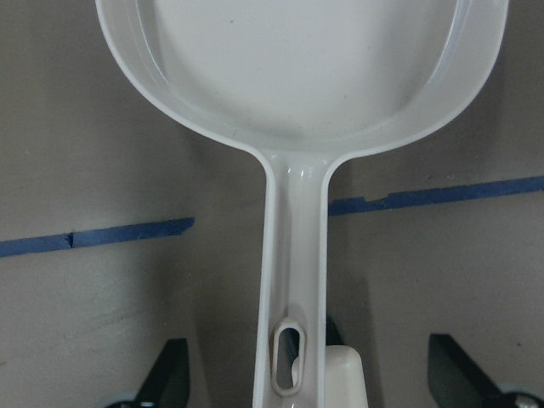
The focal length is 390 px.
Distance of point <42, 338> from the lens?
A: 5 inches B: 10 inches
B

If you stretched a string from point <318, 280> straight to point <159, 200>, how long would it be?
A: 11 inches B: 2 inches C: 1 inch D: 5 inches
D

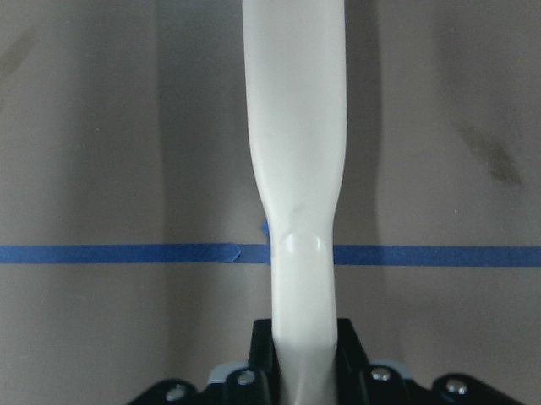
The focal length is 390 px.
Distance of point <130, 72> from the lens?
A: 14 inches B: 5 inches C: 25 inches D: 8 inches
D

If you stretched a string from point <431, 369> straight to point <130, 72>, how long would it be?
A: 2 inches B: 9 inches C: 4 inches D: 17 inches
B

